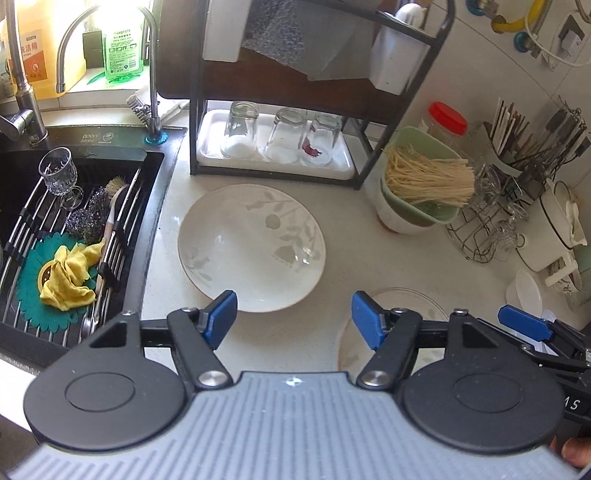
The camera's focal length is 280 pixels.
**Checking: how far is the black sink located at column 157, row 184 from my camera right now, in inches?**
14.9 in.

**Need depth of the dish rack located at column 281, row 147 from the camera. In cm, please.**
45.8 cm.

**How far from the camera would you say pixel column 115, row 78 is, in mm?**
420 mm.

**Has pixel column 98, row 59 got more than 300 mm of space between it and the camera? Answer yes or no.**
Yes.

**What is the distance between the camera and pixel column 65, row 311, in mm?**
295 mm.

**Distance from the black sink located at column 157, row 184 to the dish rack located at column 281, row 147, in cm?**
21.4 cm.

